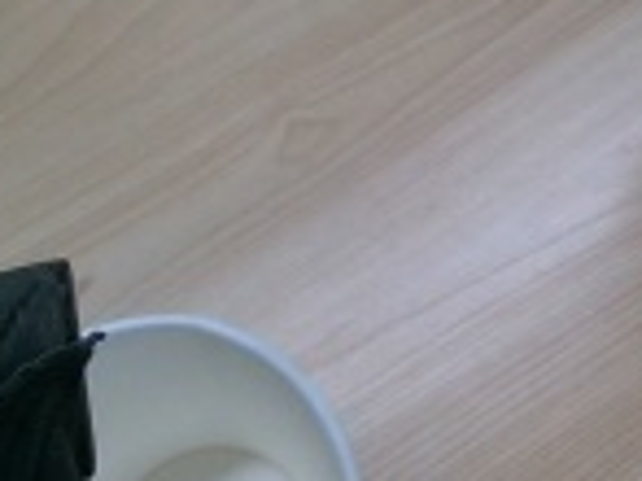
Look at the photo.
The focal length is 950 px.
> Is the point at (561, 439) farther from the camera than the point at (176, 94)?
no
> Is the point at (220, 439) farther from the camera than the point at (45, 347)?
yes
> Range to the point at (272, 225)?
approx. 0.276 metres
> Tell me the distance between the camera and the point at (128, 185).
approx. 0.282 metres
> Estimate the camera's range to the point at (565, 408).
approx. 0.253 metres
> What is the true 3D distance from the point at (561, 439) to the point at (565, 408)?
approx. 0.009 metres
